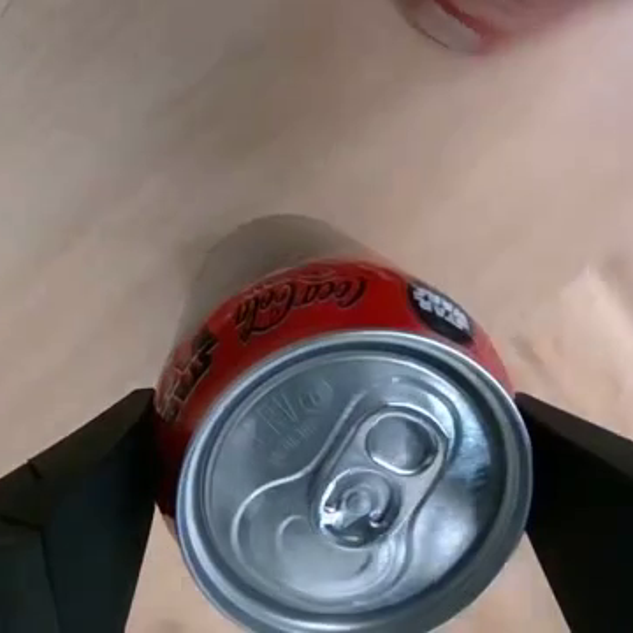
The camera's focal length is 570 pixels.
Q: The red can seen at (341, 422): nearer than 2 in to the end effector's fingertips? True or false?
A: True
